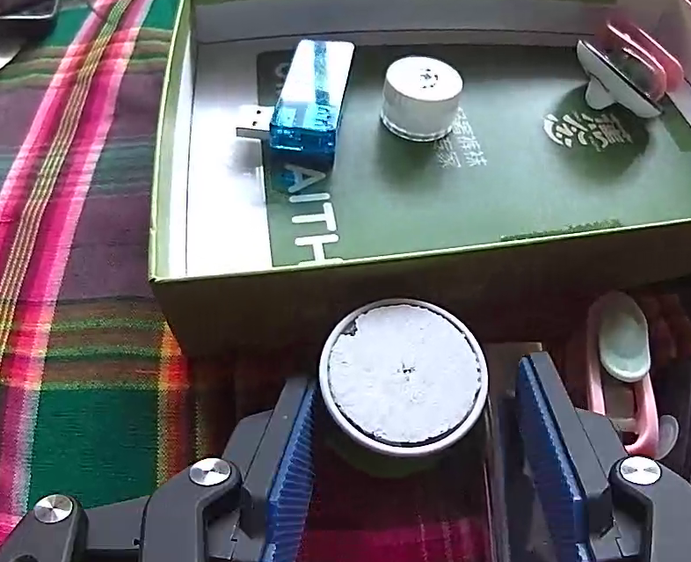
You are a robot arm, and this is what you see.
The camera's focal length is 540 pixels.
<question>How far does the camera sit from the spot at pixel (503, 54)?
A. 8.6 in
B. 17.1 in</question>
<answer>A</answer>
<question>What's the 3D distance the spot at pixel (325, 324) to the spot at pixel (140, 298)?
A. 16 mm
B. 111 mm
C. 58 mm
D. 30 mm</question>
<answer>C</answer>
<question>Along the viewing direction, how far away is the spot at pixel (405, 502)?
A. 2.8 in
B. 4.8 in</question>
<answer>B</answer>
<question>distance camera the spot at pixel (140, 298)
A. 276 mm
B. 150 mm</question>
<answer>B</answer>
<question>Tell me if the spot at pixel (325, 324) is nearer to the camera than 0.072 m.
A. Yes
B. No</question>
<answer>B</answer>
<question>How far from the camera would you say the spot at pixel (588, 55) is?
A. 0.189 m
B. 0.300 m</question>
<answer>A</answer>
